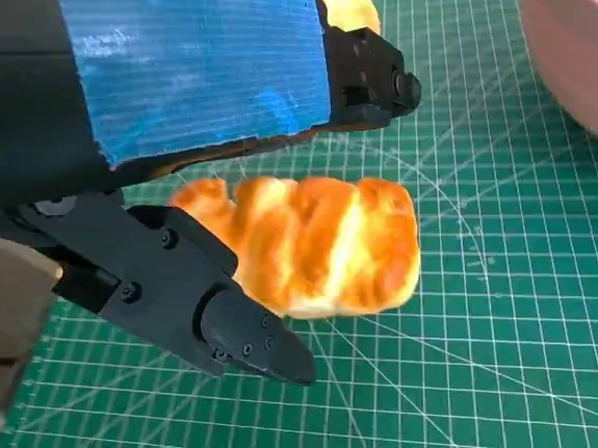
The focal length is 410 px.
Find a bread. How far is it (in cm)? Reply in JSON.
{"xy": [325, 245], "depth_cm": 15.6}
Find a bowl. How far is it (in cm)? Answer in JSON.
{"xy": [593, 3], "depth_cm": 13.4}
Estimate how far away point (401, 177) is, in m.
0.22
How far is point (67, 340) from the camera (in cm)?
19.7
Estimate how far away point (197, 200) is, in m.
0.18
